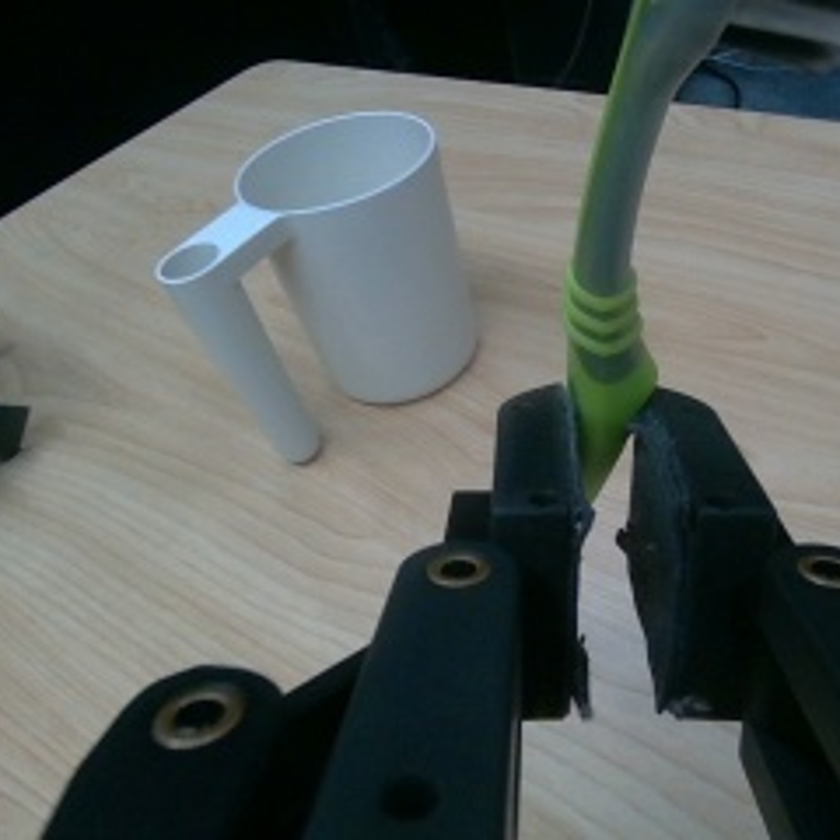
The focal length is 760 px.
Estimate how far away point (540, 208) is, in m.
0.415
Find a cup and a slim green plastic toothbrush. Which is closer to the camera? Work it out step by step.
Cup: pixel (341, 215), depth ≈ 25.3 cm
Slim green plastic toothbrush: pixel (600, 292), depth ≈ 9.2 cm
Comparison: 9.2 < 25.3
Closer: slim green plastic toothbrush
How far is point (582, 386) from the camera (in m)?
0.103
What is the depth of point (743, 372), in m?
0.304
